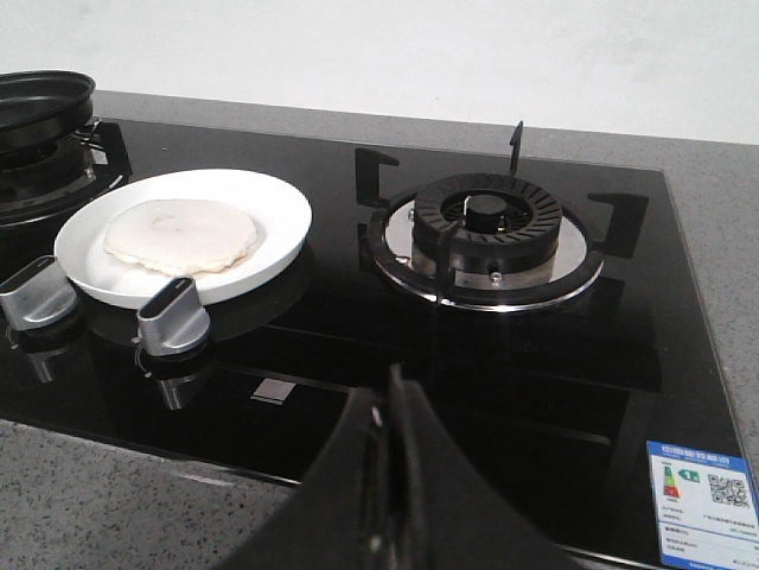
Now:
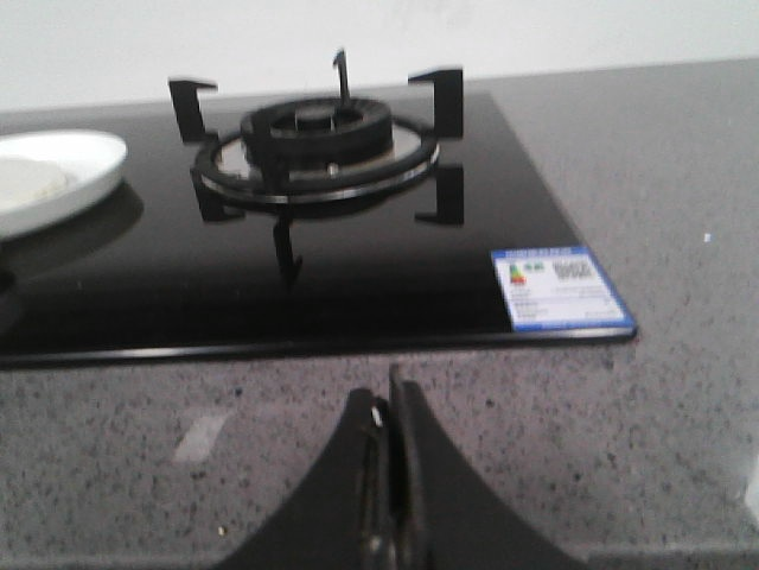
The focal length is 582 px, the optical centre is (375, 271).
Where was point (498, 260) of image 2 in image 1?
[654, 457]
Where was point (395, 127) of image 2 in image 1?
[562, 222]
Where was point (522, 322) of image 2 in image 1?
[670, 556]
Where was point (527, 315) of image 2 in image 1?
[676, 547]
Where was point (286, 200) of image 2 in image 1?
[448, 303]
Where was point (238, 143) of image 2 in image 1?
[406, 208]
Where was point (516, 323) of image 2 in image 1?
[664, 556]
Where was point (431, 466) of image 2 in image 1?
on the gripper
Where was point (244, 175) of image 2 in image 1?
[410, 258]
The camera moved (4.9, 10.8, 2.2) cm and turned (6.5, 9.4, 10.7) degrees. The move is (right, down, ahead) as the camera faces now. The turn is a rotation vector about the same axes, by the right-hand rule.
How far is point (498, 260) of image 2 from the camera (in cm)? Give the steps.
Match in image 1: (654, 457)
Lens distortion: small
With the camera's turn undone = (654, 457) rotated by (-6.5, -9.4, -10.7) degrees = (587, 471)
Shift in y = 471 - 260 = 211 px
Pixels from centre = 471 - 271 = 200 px
Depth = (focal length × move down - pixels from centre × move ahead) / shift = (582 × 10.8 - 200 × 2.2) / 211 = (6285.6 - 440) / 211 = 5845.6 / 211 = 27.7 cm
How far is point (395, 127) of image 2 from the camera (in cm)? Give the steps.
Match in image 1: (562, 222)
Lens distortion: small
With the camera's turn undone = (562, 222) rotated by (-6.5, -9.4, -10.7) degrees = (455, 265)
Shift in y = 265 - 127 = 138 px
Pixels from centre = 265 - 271 = -6 px
Depth = (focal length × move down - pixels from centre × move ahead) / shift = (582 × 10.8 - (-6) × 2.2) / 138 = (6285.6 - (-13.2)) / 138 = 6298.8 / 138 = 45.6 cm
